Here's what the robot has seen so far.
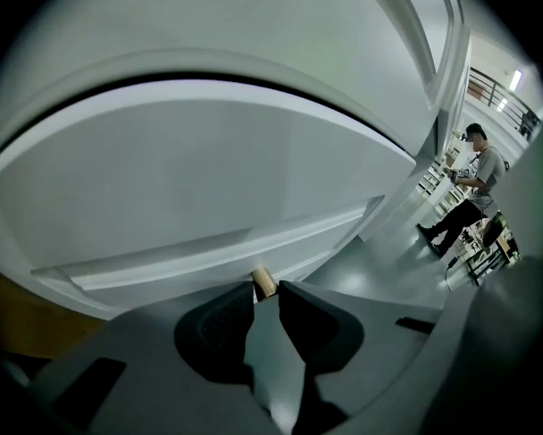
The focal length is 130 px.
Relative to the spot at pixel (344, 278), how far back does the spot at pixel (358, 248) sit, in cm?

Measured from the camera, the spot at pixel (358, 248) sits behind the spot at pixel (344, 278) by 15.0 centimetres.

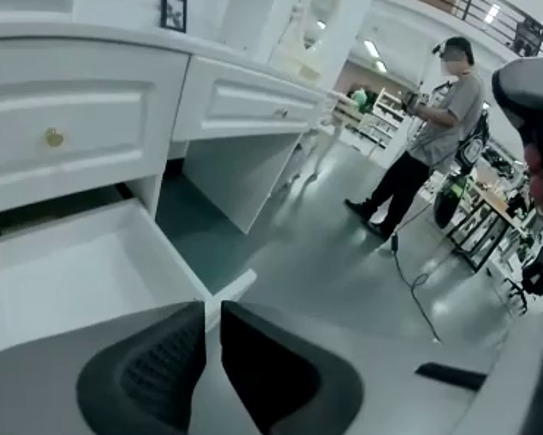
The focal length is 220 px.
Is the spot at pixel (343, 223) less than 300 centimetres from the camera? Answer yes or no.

yes

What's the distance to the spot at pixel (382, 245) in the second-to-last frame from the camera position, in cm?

The distance from the camera to the spot at pixel (382, 245) in the second-to-last frame is 82.1 centimetres.

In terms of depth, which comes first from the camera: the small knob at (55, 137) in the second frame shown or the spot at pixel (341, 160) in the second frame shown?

Depth-wise, of the small knob at (55, 137) in the second frame shown and the spot at pixel (341, 160) in the second frame shown, the nearer is the small knob at (55, 137) in the second frame shown.

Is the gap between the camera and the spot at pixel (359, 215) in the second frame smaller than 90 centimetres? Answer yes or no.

no

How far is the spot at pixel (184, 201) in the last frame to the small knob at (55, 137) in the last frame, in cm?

The small knob at (55, 137) in the last frame lies at a distance from the spot at pixel (184, 201) in the last frame of about 99.3 centimetres.

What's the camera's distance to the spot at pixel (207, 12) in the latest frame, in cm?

The z-distance from the camera to the spot at pixel (207, 12) in the latest frame is 72.4 centimetres.

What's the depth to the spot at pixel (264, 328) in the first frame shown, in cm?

Measured from the camera, the spot at pixel (264, 328) in the first frame shown is 42.1 centimetres away.

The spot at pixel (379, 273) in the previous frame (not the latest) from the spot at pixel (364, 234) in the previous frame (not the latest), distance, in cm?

The distance separating the spot at pixel (379, 273) in the previous frame (not the latest) and the spot at pixel (364, 234) in the previous frame (not the latest) is roughly 24.8 centimetres.

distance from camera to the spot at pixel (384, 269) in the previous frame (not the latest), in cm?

Along the camera's viewing axis, the spot at pixel (384, 269) in the previous frame (not the latest) is 68.0 centimetres out.

